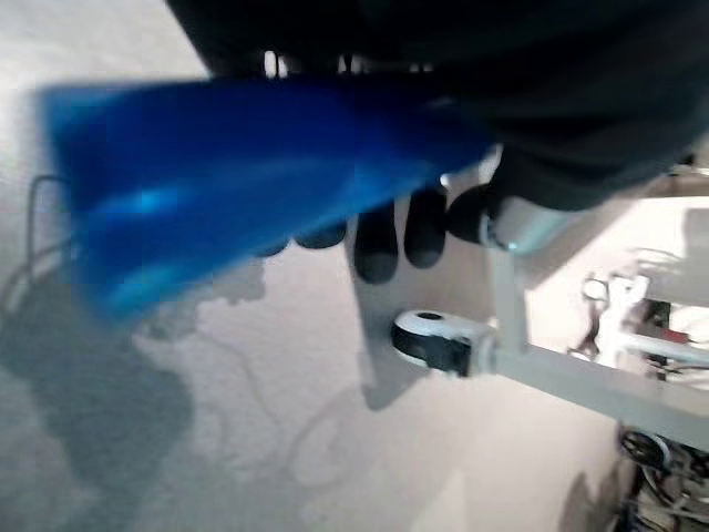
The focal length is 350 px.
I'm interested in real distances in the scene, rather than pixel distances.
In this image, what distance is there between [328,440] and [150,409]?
9.78 inches

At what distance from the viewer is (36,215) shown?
0.978 ft

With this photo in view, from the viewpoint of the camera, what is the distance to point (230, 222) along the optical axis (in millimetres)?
69

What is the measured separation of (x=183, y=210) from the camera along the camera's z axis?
0.212 feet

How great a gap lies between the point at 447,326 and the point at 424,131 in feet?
1.36

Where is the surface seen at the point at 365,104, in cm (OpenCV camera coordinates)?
(0.1, -4.2, 8.2)

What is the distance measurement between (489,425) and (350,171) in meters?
0.82

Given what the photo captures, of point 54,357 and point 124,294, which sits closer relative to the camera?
point 124,294

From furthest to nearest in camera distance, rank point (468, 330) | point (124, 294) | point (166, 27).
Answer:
point (468, 330) → point (166, 27) → point (124, 294)

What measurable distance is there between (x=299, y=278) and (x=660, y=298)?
1.45 meters

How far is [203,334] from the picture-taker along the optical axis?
394mm

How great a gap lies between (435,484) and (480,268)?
43.2 cm

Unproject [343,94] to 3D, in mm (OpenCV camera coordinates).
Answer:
(-4, -43, 81)

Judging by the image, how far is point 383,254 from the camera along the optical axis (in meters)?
0.11

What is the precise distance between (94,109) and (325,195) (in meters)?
0.04

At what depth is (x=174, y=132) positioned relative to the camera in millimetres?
64

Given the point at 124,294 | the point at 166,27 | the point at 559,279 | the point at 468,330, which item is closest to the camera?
the point at 124,294

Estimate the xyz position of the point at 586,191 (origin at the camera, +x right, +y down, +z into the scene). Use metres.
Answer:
(0.045, -0.018, 0.070)

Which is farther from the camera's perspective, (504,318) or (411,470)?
(411,470)

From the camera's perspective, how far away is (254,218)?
71mm

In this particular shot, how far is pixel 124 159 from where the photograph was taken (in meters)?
0.06

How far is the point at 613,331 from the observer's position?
3.285 feet
